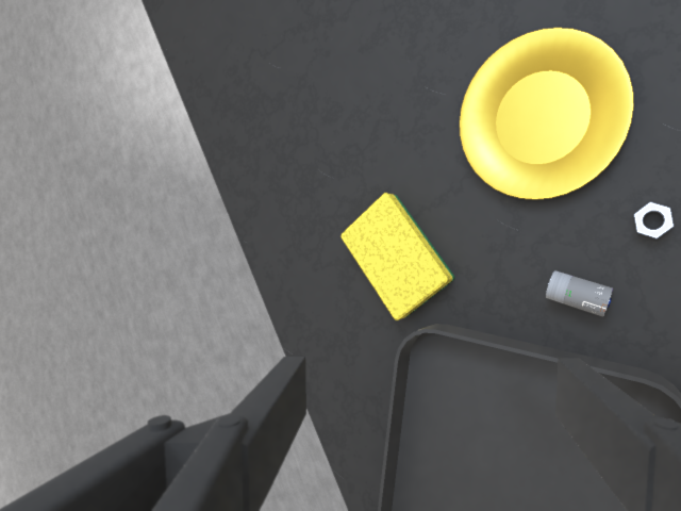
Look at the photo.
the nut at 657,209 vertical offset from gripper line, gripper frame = 60 mm up
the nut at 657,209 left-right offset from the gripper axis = 197 mm right
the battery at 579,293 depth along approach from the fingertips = 228 mm
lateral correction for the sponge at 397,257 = left
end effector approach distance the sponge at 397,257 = 312 mm
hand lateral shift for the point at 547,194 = 120 mm right
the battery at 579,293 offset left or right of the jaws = 141 mm right
